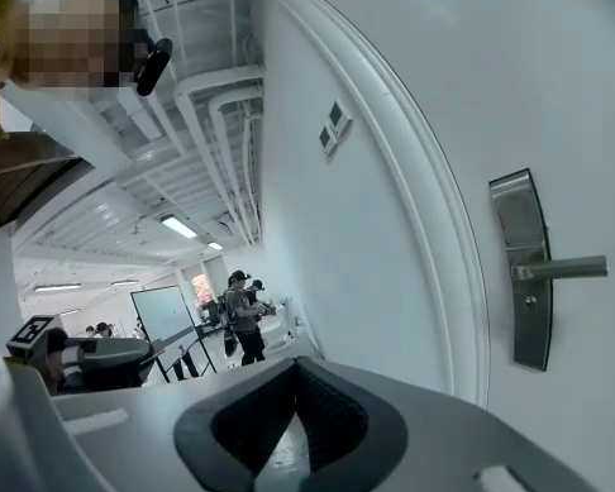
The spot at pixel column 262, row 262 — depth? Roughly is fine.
450 centimetres

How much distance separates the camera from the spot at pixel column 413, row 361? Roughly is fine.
54 centimetres

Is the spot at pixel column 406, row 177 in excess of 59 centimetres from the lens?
no

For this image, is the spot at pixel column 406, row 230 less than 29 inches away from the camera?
yes

